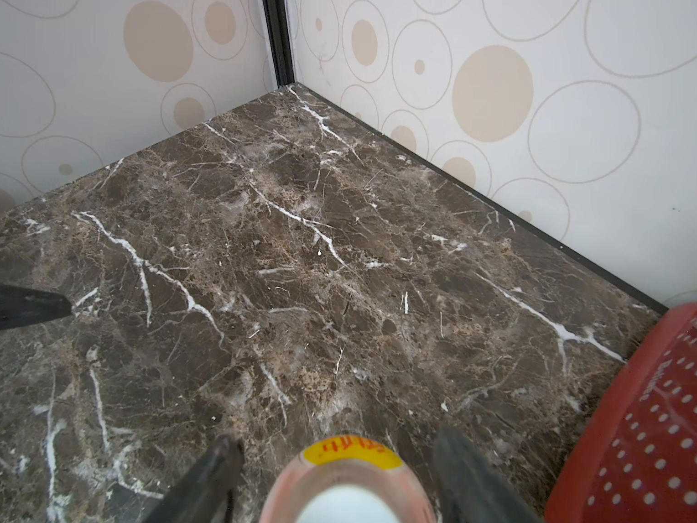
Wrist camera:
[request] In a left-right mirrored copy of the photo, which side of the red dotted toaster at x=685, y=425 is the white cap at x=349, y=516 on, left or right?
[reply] right
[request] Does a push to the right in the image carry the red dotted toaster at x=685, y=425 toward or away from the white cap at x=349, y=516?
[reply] away from
